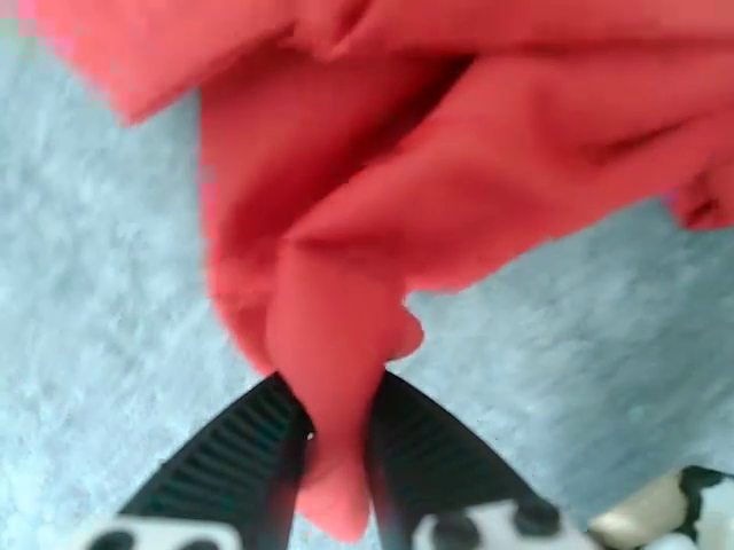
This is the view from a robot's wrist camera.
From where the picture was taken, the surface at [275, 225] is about 13.3cm away.
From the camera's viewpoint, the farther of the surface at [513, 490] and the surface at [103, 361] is the surface at [103, 361].
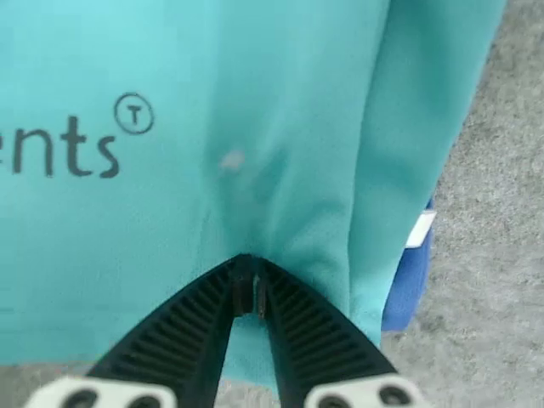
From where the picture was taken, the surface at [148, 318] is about 9.5cm away.
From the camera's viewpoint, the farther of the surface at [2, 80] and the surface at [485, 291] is the surface at [485, 291].
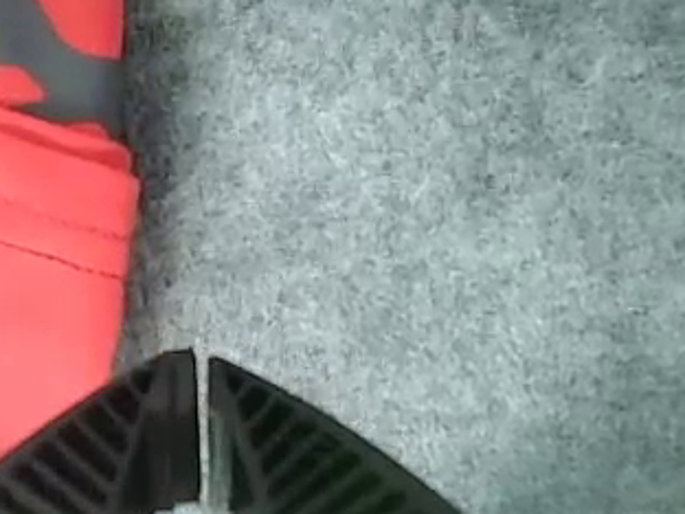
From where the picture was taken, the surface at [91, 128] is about 17.8cm away.
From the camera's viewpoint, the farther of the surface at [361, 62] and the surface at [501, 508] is the surface at [501, 508].
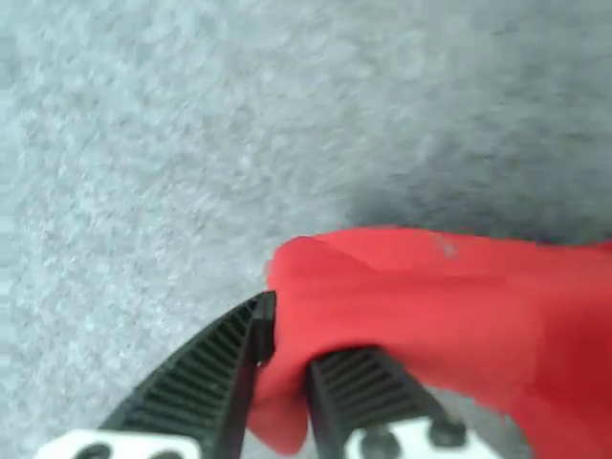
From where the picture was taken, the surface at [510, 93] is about 20.8cm away.
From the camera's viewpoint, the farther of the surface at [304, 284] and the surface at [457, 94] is the surface at [457, 94].
